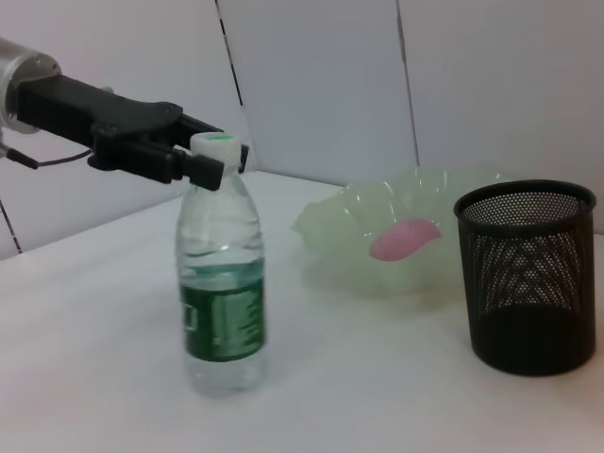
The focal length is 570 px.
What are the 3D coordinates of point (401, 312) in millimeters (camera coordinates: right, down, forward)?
(76, 69, 464)

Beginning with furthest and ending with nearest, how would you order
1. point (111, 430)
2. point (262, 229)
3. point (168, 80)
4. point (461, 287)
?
point (168, 80), point (262, 229), point (461, 287), point (111, 430)

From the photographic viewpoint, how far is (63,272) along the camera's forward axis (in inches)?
28.29

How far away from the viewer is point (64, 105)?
37.9 centimetres

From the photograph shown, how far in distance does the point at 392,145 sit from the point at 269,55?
0.265m

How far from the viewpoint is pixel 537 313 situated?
345 millimetres

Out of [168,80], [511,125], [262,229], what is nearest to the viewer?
[511,125]

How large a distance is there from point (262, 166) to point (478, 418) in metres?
0.723

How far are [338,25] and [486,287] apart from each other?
46.4 centimetres

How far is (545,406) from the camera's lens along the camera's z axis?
334 millimetres

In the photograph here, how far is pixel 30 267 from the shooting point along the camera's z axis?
2.494 feet

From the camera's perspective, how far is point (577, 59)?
49.0 cm

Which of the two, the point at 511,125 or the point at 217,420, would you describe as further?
the point at 511,125

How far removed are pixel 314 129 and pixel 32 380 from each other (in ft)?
1.667

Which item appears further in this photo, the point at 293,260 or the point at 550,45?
the point at 293,260

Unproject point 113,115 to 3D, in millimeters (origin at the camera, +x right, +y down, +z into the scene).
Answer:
(-127, -73, 376)

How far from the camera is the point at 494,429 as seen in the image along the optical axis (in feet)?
1.068

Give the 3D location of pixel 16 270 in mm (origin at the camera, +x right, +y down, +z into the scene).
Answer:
(-386, 56, 763)

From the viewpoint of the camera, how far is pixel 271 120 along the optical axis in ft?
3.034

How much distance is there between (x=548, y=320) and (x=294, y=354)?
7.27 inches

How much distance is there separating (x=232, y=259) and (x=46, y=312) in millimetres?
333

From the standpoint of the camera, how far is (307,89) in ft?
2.675

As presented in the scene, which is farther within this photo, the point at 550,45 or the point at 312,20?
the point at 312,20
